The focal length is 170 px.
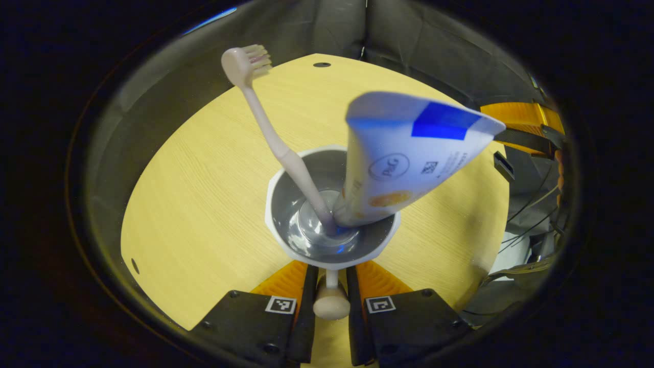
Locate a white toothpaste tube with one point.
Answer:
(403, 158)

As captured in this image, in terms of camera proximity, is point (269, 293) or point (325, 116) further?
point (325, 116)

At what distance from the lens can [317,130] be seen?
268mm

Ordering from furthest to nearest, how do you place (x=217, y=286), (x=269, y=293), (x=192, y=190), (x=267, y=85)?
1. (x=267, y=85)
2. (x=192, y=190)
3. (x=217, y=286)
4. (x=269, y=293)

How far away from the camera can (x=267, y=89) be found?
0.316 metres

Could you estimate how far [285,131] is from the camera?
10.55 inches

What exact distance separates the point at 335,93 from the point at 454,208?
14.04 inches

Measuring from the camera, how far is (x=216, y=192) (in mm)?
228

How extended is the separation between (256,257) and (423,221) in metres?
0.252

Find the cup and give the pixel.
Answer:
(331, 207)

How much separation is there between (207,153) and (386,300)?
1.199 feet

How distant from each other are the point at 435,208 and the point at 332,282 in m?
0.211

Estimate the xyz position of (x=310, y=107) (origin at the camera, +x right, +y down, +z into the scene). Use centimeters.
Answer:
(-3.2, -18.0, 29.2)

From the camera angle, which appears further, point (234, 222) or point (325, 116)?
point (325, 116)

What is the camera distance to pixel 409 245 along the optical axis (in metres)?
0.196

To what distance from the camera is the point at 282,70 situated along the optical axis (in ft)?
1.157

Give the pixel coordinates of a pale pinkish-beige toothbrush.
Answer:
[265, 122]

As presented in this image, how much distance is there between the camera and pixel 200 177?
23.8 cm

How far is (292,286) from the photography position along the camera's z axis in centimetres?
8.2

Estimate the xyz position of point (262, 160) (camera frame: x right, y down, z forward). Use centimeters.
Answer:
(-10.6, -4.6, 24.8)
